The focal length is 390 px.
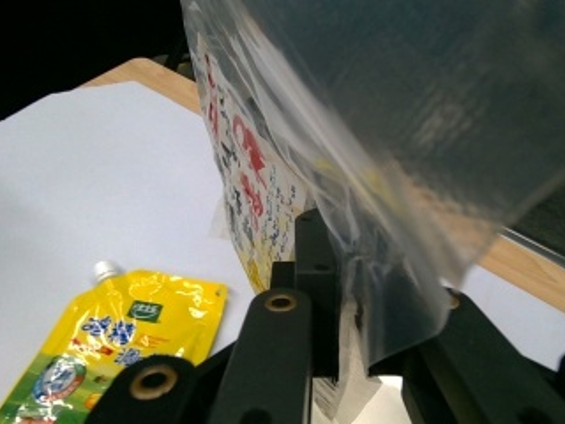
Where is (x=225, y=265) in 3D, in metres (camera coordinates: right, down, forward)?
(-0.064, 0.061, 0.440)

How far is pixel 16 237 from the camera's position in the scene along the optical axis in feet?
1.511

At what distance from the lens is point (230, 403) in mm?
50

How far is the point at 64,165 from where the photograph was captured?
1.750ft

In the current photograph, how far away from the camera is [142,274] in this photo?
0.417 meters

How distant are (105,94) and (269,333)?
2.196 ft

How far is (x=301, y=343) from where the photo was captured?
0.060 metres

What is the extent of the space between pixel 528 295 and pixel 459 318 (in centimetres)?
43.4

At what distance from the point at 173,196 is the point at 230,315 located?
0.595 feet

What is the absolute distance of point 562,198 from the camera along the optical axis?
1.375 metres

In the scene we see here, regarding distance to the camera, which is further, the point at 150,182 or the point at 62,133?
the point at 62,133

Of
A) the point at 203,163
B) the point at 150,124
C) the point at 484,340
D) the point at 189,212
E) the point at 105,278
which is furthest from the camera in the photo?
the point at 150,124

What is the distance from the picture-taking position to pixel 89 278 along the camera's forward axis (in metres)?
0.428

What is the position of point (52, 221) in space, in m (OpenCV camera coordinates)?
(-0.275, 0.012, 0.474)

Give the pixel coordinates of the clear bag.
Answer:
[426, 113]

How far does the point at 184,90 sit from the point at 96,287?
0.379 m

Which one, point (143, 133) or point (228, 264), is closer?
point (228, 264)

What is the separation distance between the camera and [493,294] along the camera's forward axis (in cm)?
41.6
